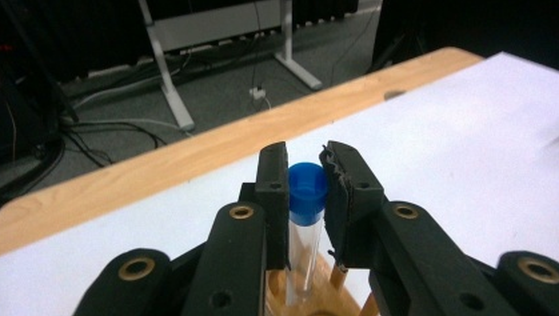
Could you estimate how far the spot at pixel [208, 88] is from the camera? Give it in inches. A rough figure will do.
66 inches
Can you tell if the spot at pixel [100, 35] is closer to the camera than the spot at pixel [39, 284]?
no
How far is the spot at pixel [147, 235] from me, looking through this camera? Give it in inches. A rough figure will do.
11 inches
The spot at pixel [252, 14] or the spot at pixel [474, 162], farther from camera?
the spot at pixel [252, 14]
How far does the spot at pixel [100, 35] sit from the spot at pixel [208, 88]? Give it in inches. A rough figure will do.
29 inches
